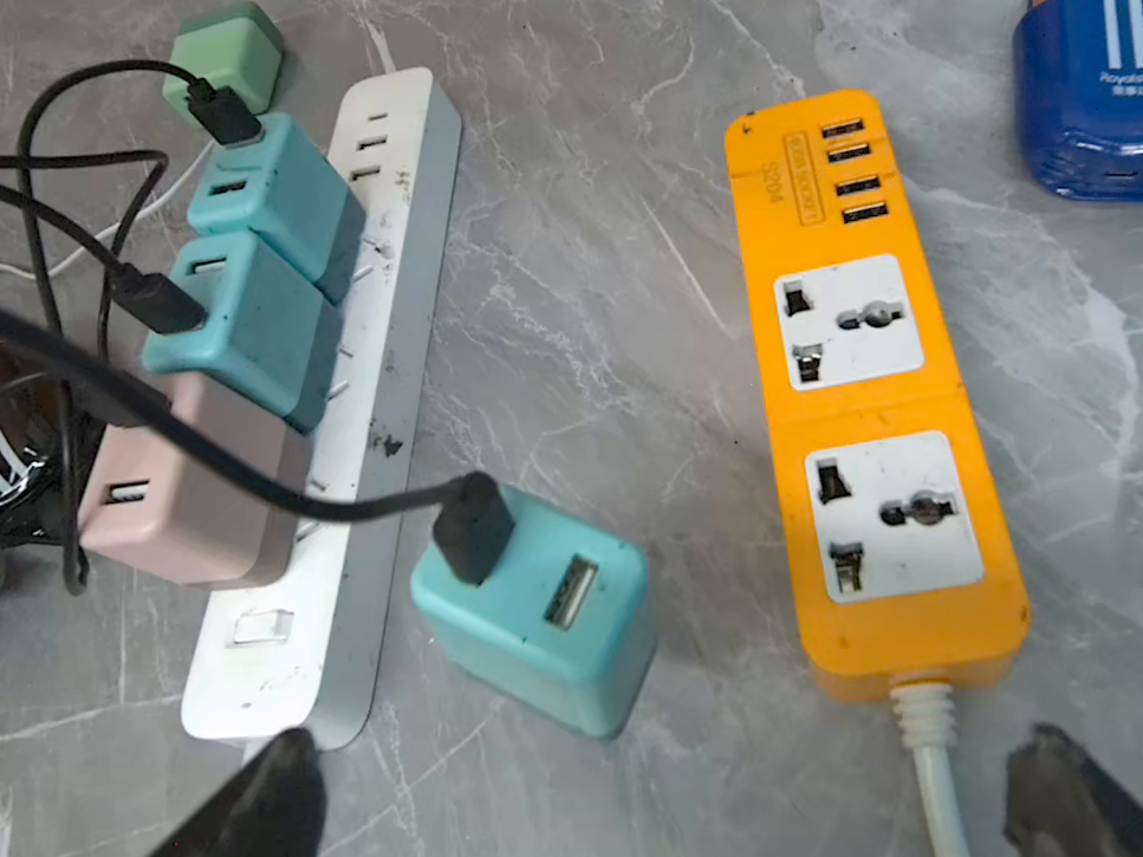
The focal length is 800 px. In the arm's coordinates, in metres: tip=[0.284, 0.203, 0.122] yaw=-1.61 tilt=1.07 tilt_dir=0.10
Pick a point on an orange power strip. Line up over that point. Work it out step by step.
Orange power strip: at (901, 557)
Spot straight below the gripper: (788, 826)
Offset right in the image: about 0.033 m
Offset up in the image: about 0.046 m
Image right, in the arm's axes = (cos(yaw), sin(yaw)) = (cos(-1.61), sin(-1.61)) = (-0.039, -0.999)
Image up, in the arm's axes = (-sin(yaw), cos(yaw)) = (0.999, -0.039)
Move = offset right * image right + offset up * image up = 0.033 * (-0.039, -0.999) + 0.046 * (0.999, -0.039) = (0.045, -0.035) m
Target = tip + move = (0.284, 0.203) + (0.045, -0.035) = (0.329, 0.168) m
Distance to move = sqrt(0.045^2 + (-0.035)^2) = 0.057 m
Lined up already (within 0.02 m)? 0.057 >= 0.02, so no
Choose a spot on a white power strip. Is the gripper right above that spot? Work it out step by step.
White power strip: at (286, 641)
Spot straight below the gripper: (788, 826)
Offset right in the image: about -0.125 m
Offset up in the image: about 0.038 m
Image right, in the arm's axes = (cos(yaw), sin(yaw)) = (cos(-1.61), sin(-1.61)) = (-0.039, -0.999)
Image up, in the arm's axes = (-sin(yaw), cos(yaw)) = (0.999, -0.039)
Move = offset right * image right + offset up * image up = -0.125 * (-0.039, -0.999) + 0.038 * (0.999, -0.039) = (0.043, 0.123) m
Target = tip + move = (0.284, 0.203) + (0.043, 0.123) = (0.327, 0.326) m
Distance to move = sqrt(0.043^2 + 0.123^2) = 0.130 m
Lined up (within 0.02 m)? 0.130 >= 0.02, so no
